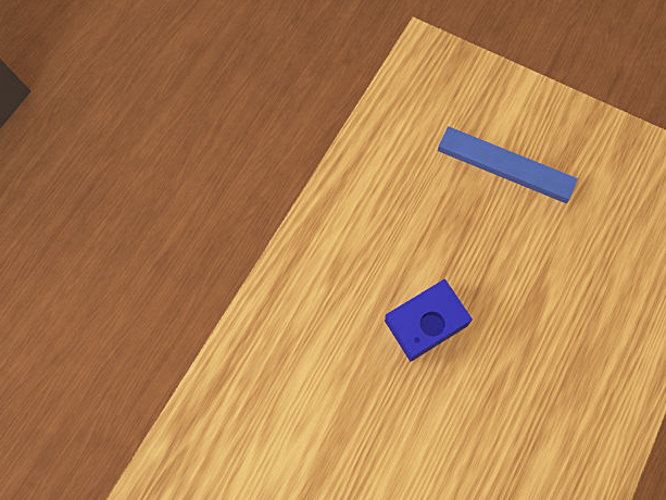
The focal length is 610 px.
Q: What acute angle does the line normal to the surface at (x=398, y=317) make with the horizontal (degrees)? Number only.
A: 90
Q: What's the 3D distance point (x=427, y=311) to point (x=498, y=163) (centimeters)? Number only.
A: 22
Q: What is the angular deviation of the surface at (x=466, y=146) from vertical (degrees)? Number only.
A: 90
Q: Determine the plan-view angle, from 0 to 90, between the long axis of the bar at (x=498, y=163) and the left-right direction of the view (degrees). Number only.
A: 26
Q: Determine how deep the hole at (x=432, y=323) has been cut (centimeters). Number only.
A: 2
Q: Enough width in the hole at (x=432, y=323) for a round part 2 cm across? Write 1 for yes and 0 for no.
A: 1
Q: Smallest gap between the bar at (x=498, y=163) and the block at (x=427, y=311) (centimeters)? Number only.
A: 17
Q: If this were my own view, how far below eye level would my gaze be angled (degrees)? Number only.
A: 71
